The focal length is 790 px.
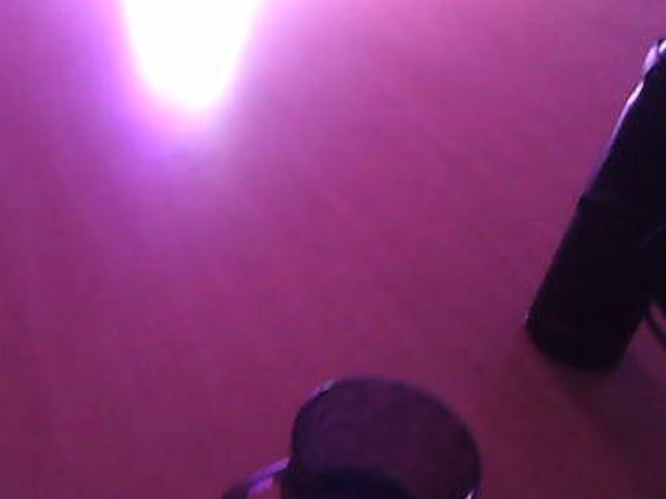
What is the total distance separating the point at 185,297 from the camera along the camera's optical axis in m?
0.509

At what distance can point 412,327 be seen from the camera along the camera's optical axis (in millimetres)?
530

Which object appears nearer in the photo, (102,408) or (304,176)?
(102,408)

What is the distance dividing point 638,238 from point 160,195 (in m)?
0.327

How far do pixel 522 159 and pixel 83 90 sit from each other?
0.397 m

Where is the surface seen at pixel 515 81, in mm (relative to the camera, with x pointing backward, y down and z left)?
(-866, -175, -190)

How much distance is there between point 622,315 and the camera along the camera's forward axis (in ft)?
1.654

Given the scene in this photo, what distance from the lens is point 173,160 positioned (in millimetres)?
635

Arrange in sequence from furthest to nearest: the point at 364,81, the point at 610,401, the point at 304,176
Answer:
1. the point at 364,81
2. the point at 304,176
3. the point at 610,401

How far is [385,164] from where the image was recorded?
2.261ft

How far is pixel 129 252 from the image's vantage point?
0.536 metres

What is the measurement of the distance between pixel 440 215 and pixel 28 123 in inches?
13.52

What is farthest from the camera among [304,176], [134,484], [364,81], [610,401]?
[364,81]

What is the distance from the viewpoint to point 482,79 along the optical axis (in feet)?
2.803

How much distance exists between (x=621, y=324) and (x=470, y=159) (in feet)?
0.828

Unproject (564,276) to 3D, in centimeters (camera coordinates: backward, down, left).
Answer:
(-51.5, 1.7, -14.4)

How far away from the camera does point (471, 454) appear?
32.0 centimetres

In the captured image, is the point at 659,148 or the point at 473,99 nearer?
the point at 659,148

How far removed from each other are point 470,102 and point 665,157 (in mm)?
370

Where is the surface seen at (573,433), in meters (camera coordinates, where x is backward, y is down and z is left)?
(-0.482, 0.109, -0.141)

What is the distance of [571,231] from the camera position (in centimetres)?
50.6

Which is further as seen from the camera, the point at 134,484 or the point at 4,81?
the point at 4,81

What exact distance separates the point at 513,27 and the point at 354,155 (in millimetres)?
401
